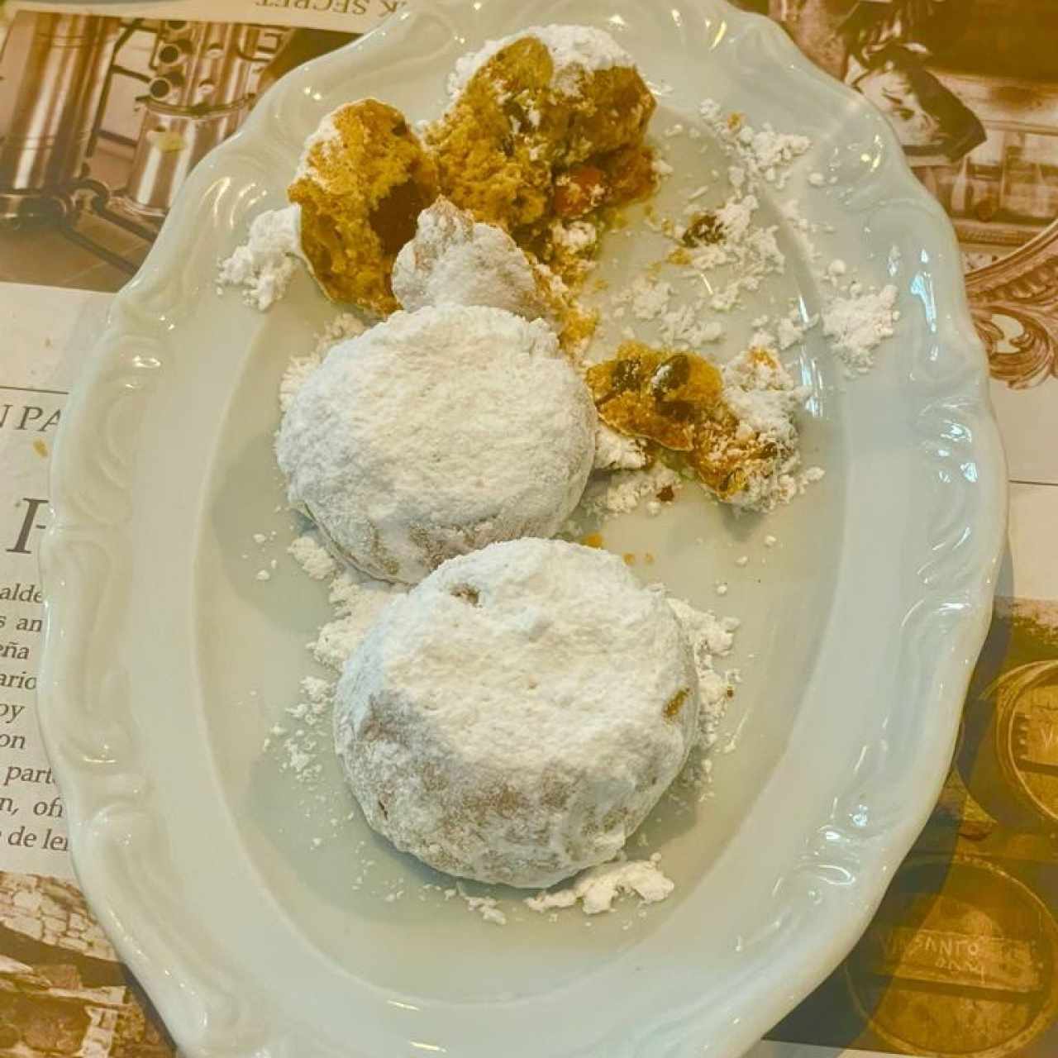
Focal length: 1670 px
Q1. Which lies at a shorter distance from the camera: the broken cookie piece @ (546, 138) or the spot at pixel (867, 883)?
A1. the spot at pixel (867, 883)

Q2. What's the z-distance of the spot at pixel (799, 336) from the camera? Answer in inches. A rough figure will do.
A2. 12in

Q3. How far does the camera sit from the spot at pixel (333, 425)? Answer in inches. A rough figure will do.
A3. 11in

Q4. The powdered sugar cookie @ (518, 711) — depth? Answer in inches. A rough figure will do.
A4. 10in

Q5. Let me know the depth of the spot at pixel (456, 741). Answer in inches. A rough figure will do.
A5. 10in

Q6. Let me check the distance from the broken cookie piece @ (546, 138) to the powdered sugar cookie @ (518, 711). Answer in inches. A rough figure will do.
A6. 4in

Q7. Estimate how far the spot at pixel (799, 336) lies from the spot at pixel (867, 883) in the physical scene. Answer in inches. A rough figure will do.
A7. 4in

